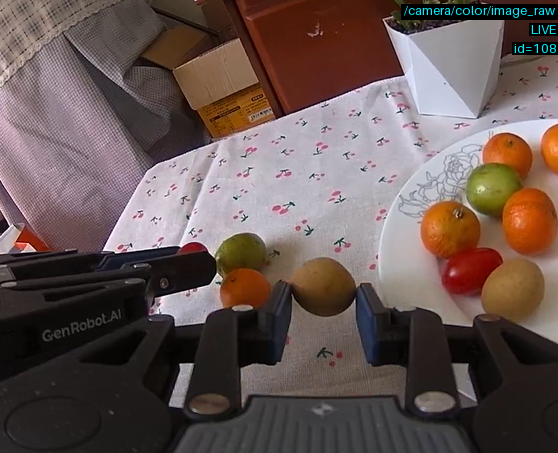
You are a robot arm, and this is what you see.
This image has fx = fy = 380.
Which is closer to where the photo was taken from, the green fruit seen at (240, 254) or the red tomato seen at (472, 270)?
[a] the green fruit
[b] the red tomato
[b] the red tomato
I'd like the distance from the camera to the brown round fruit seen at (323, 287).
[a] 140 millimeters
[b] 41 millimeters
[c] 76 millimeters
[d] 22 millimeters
[a] 140 millimeters
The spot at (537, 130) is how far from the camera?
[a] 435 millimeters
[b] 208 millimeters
[b] 208 millimeters
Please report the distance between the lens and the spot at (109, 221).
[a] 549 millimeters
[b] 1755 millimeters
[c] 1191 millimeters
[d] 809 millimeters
[a] 549 millimeters
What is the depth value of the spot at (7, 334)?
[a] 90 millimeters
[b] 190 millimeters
[a] 90 millimeters
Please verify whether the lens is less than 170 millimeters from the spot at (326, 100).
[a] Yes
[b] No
[b] No
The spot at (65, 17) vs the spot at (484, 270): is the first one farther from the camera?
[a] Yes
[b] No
[a] Yes
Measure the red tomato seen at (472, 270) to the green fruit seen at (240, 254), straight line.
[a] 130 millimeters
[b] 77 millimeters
[a] 130 millimeters
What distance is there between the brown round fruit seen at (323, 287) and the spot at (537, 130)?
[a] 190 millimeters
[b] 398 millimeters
[a] 190 millimeters
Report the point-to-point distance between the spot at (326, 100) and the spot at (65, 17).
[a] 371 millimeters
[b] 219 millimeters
[a] 371 millimeters
